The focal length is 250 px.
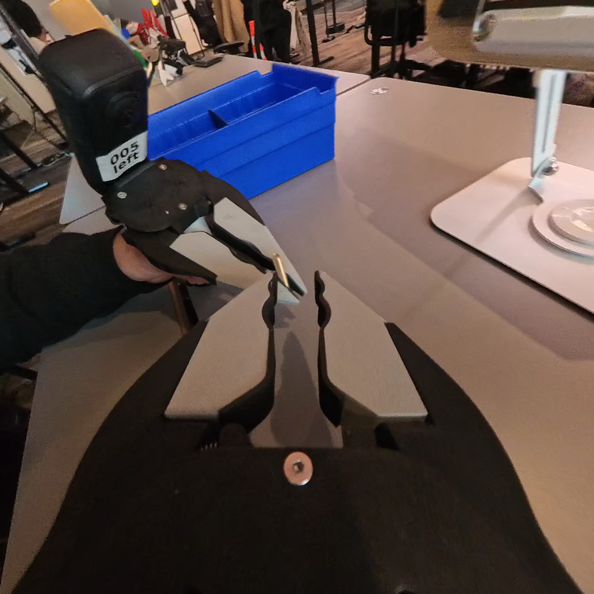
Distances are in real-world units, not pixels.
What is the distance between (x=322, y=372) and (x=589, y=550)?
177mm

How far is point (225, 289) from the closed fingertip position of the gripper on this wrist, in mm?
155

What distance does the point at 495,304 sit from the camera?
0.206 meters

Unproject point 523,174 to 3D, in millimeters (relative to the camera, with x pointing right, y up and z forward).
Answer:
(258, 139, 284)

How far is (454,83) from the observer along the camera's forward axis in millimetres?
2086

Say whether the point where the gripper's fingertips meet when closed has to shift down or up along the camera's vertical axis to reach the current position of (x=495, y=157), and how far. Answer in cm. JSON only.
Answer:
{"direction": "up", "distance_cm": 16.3}

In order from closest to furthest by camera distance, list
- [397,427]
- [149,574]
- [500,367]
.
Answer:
[149,574], [397,427], [500,367]

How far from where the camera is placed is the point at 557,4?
0.136 meters

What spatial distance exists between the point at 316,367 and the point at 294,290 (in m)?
0.067

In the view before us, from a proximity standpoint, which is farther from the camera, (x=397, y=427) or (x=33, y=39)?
(x=33, y=39)

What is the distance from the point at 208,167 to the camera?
1.057 ft

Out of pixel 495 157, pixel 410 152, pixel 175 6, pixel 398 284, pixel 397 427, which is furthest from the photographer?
pixel 175 6

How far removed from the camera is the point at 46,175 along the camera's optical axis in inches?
129.63

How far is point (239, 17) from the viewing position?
2872 mm

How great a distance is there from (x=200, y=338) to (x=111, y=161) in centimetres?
15.8

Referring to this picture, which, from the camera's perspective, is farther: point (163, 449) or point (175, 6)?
point (175, 6)

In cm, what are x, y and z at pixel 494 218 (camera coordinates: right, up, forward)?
(20.3, 8.1, 25.6)

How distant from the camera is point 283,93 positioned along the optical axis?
451mm

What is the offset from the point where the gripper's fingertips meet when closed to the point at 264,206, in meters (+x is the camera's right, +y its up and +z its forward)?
(-0.047, 0.119, 0.216)

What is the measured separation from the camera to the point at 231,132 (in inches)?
12.04

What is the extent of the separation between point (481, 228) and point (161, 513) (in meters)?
0.315

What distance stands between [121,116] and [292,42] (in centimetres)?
514.3

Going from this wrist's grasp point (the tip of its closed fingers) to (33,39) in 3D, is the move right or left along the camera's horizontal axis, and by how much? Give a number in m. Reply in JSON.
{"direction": "left", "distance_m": 2.731}

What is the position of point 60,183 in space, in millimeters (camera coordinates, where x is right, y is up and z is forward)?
(-2822, 1353, 2973)

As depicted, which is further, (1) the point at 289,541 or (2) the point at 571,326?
(2) the point at 571,326

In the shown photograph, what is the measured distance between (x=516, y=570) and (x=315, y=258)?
0.259 metres

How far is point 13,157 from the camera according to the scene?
393.9 cm
